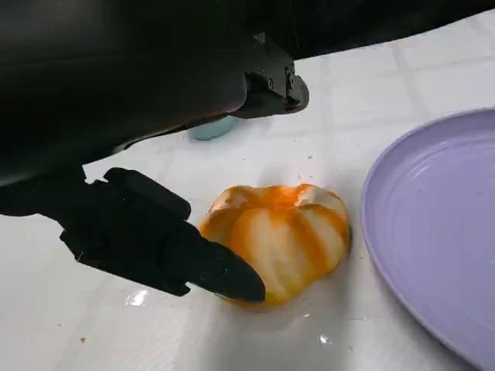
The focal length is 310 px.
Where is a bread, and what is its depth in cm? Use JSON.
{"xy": [278, 240], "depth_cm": 17.8}
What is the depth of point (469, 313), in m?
0.159
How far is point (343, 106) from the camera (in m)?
0.330
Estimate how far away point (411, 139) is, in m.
0.232
